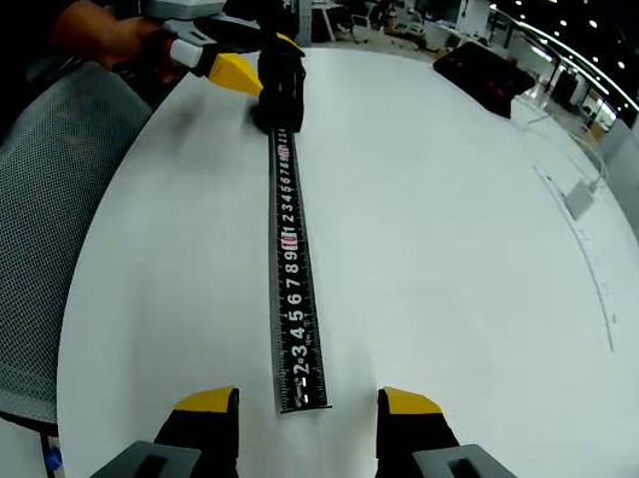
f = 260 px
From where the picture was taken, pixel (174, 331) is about 13.8 centimeters away.
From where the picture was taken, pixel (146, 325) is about 13.8 centimeters away.
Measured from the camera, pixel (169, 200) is 19.8 centimeters away.
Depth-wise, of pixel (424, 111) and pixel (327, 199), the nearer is pixel (327, 199).
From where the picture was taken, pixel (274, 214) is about 18.5 centimeters away.
